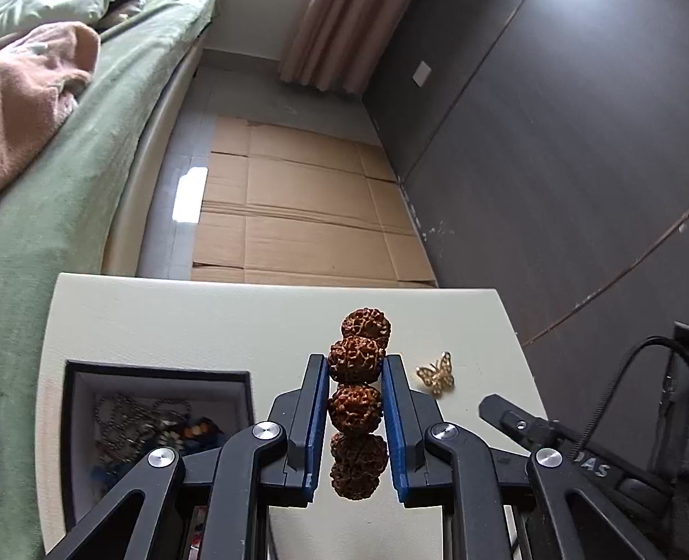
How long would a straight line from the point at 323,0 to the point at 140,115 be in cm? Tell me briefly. 105.8 centimetres or so.
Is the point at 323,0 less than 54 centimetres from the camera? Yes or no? No
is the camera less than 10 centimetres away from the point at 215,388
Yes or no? No
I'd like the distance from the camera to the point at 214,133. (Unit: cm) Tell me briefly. It's roughly 105.5 centimetres from the lens.
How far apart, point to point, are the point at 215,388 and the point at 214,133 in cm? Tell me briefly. Close to 110.4 centimetres.
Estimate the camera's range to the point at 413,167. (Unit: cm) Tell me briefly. About 117.0 centimetres.
